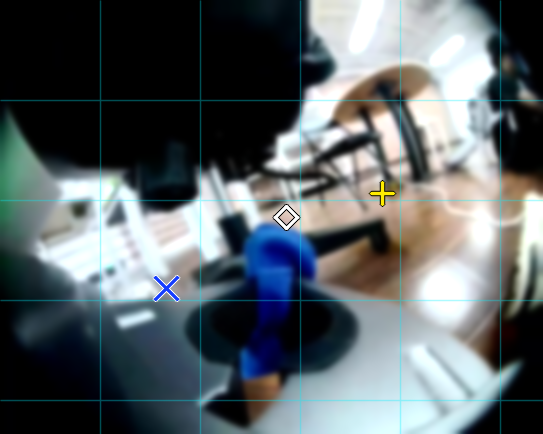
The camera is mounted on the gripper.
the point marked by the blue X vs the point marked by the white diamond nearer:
the point marked by the blue X
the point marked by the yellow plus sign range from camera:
73.3cm
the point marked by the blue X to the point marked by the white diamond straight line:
103.5cm
